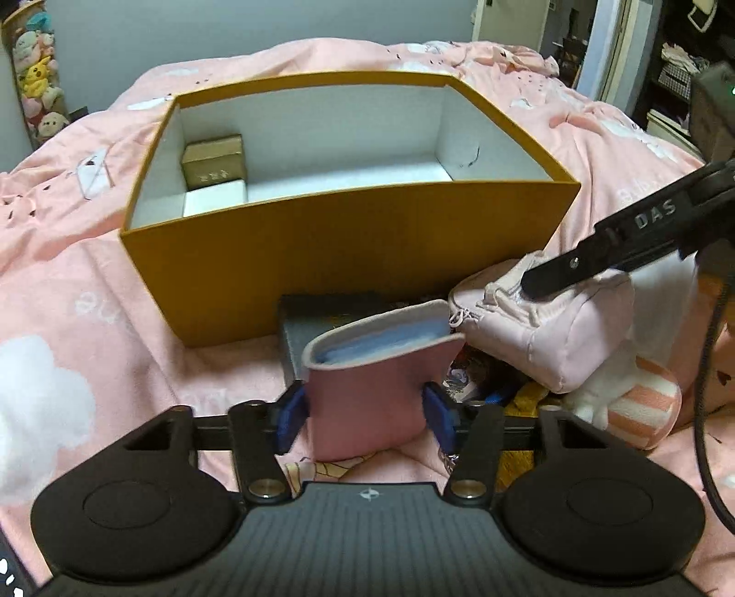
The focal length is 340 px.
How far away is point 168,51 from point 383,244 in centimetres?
198.8

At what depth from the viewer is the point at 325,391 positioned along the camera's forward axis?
130mm

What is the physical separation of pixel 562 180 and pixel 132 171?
46.0cm

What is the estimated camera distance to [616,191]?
0.247m

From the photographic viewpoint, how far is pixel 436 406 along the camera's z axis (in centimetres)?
11.6

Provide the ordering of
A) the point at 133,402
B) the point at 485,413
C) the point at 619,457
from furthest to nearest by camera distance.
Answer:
the point at 133,402 > the point at 485,413 > the point at 619,457

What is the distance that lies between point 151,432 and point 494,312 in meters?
0.181

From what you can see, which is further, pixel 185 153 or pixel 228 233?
pixel 185 153

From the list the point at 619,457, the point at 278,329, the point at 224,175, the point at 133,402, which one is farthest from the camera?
the point at 224,175

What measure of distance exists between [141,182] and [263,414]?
0.172 meters

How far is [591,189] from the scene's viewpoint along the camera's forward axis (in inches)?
10.67

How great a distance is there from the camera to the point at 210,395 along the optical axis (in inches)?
7.95

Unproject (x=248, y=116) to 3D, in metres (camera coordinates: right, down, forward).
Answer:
(-0.122, -0.194, 0.295)

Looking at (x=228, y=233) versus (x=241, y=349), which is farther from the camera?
(x=241, y=349)

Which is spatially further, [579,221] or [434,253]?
[579,221]

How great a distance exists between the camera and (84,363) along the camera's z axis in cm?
13.4

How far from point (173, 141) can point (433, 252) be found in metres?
0.246

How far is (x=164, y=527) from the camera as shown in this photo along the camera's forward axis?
4.3 cm

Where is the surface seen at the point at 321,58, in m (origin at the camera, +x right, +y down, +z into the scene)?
(-0.089, -0.467, 0.516)

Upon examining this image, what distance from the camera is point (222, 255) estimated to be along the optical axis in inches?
6.77

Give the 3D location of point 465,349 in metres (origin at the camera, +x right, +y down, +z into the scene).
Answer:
(0.066, 0.029, 0.229)

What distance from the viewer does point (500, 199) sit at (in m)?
0.196

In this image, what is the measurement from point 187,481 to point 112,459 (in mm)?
22
